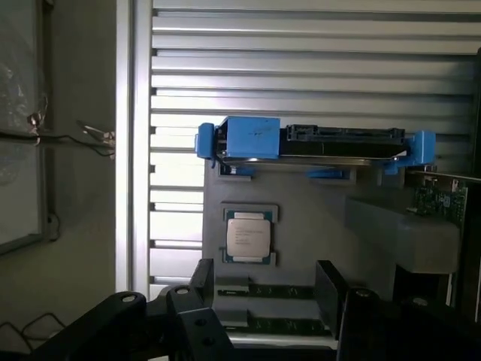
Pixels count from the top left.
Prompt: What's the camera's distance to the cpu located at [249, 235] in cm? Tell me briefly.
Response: 29.1 centimeters.

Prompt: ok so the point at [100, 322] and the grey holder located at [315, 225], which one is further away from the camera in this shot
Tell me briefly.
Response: The grey holder located at [315, 225] is more distant.

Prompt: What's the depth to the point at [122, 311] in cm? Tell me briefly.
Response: That's 8.6 centimeters.

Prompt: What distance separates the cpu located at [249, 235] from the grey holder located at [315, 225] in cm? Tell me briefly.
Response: 6.9 centimeters

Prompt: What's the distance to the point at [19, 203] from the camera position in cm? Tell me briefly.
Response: About 102.7 centimeters from the camera.

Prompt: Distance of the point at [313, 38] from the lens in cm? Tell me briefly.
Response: Maybe 30.0 centimeters.

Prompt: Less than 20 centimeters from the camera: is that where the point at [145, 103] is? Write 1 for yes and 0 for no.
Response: 0

